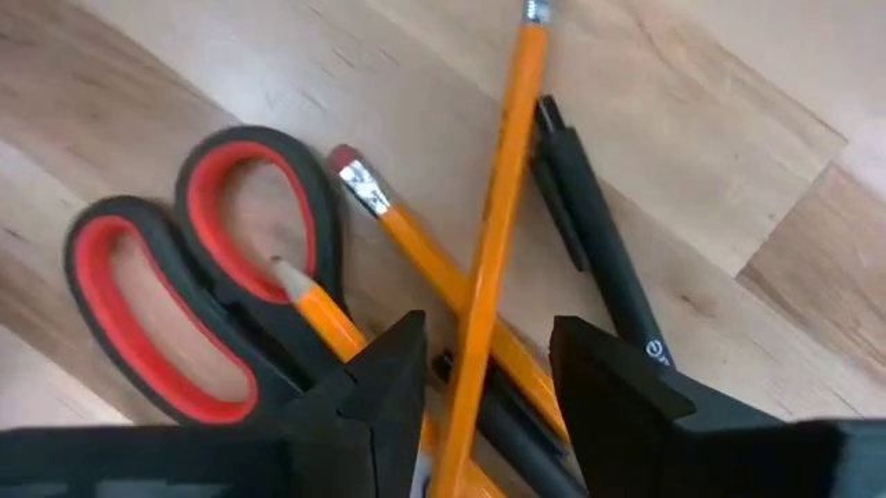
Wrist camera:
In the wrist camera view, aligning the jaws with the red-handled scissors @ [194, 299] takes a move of 3.0 inches left and 0.2 inches up.
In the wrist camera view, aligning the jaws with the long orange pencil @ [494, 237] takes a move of 0.1 inches left and 0.9 inches up.
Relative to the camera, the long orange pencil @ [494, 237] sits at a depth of 3.9 inches.
